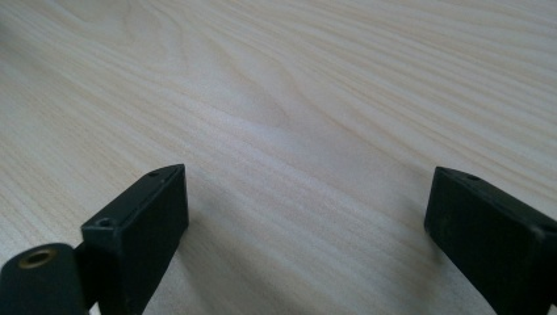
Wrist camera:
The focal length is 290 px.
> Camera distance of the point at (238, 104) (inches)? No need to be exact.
The z-distance from the camera to the point at (238, 104) is 5 in.
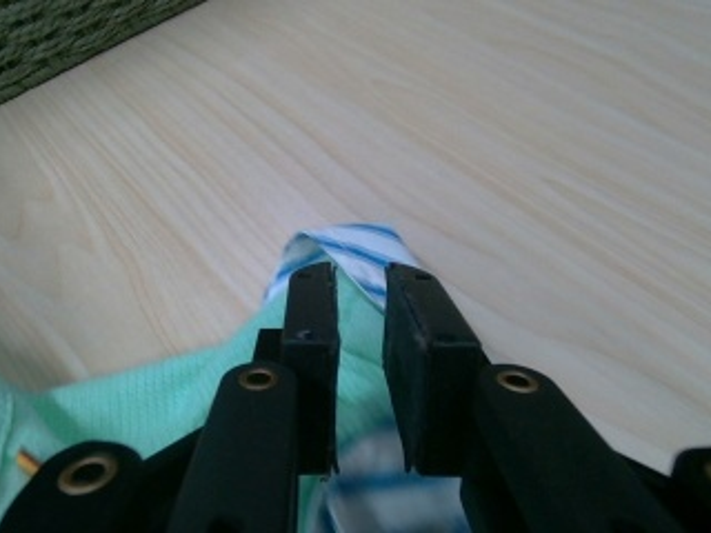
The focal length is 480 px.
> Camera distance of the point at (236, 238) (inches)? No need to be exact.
The z-distance from the camera to the point at (236, 238) is 8 in.
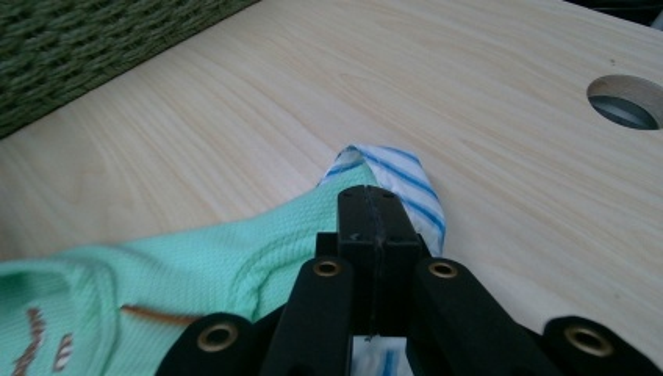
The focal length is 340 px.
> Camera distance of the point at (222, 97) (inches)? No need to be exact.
The z-distance from the camera to the point at (222, 97) is 10 in.
